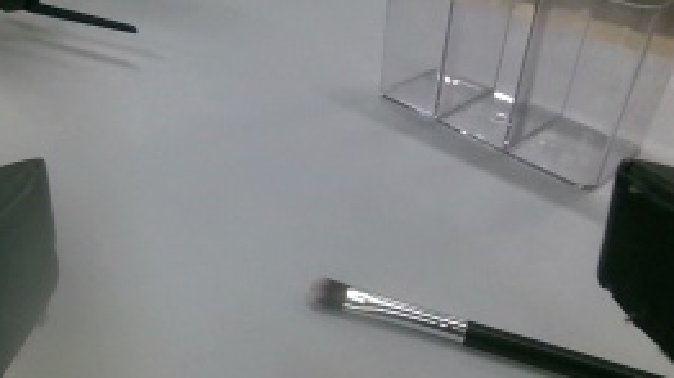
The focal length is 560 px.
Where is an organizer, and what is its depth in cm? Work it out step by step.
Position in the image: (538, 19)
Endpoints: (388, 25), (670, 66)
Apparent span = sqrt((670 - 388)^2 + (66 - 25)^2) = 285 px
Real span: about 12.8 cm
Distance = focal length * real span / apparent span = 560 * 12.8 / 285 = 25.2 cm
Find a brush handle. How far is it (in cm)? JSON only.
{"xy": [610, 376], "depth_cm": 16.3}
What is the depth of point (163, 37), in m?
0.41
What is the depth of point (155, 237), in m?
0.23
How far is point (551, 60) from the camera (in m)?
0.23
